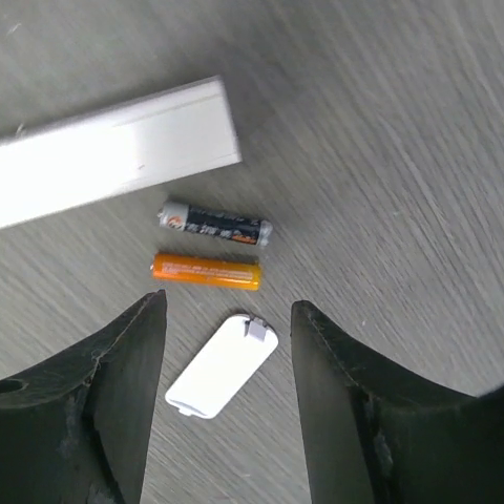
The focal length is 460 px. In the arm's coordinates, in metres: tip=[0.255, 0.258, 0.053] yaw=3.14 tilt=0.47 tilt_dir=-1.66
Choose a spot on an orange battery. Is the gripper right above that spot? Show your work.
Orange battery: at (175, 268)
Going straight down, the gripper lands at: (224, 261)
Offset right in the image ≈ -0.019 m
Offset up in the image ≈ -0.002 m
Image right, in the arm's axes = (cos(yaw), sin(yaw)) = (cos(3.14), sin(3.14)) = (-1.000, 0.002)
Image up, in the arm's axes = (-sin(yaw), cos(yaw)) = (-0.002, -1.000)
Move = offset right × image right + offset up × image up = -0.019 × (-1.000, 0.002) + (-0.002) × (-0.002, -1.000) = (0.019, 0.002) m
New position = tip + move = (0.255, 0.258) + (0.019, 0.002) = (0.274, 0.260) m
Distance to move = √(0.019² + 0.002²) = 0.019 m
Lined up (within 0.02 m)? 0.019 < 0.02, so yes
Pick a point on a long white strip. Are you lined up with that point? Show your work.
Long white strip: at (156, 141)
Going straight down, the gripper lands at: (224, 261)
Offset right in the image ≈ -0.020 m
Offset up in the image ≈ 0.051 m
Image right, in the arm's axes = (cos(yaw), sin(yaw)) = (cos(3.14), sin(3.14)) = (-1.000, 0.002)
Image up, in the arm's axes = (-sin(yaw), cos(yaw)) = (-0.002, -1.000)
Move = offset right × image right + offset up × image up = -0.020 × (-1.000, 0.002) + 0.051 × (-0.002, -1.000) = (0.020, -0.051) m
New position = tip + move = (0.255, 0.258) + (0.020, -0.051) = (0.275, 0.207) m
Distance to move = √(0.020² + (-0.051)²) = 0.055 m
Lined up (within 0.02 m)? 0.055 ≥ 0.02, so no
